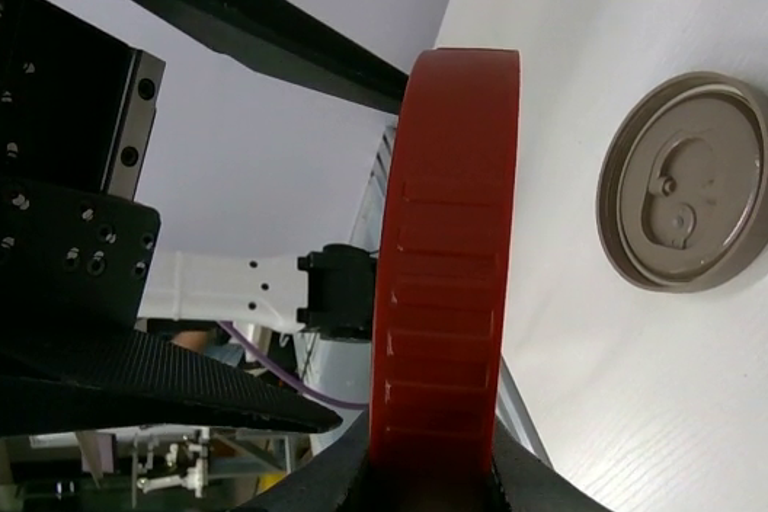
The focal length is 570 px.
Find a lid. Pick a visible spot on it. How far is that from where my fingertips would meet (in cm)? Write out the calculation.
Where the fingertips would meet: pixel (430, 399), depth ~ 14.9 cm
Lid: pixel (696, 178), depth ~ 30.5 cm
Ahead = object depth - fingertip depth = 30.5 - 14.9 = 15.6 cm
Right of the fingertips ~ 13.9 cm
Down from the fingertips ~ -9.7 cm
Straight-line distance = sqrt(ahead**2 + right**2 + down**2) = sqrt(15.6**2 + 13.9**2 + (-9.7)**2) = 23.0 cm
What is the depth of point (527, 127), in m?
0.463
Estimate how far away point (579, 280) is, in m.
0.397
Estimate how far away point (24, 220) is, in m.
0.138
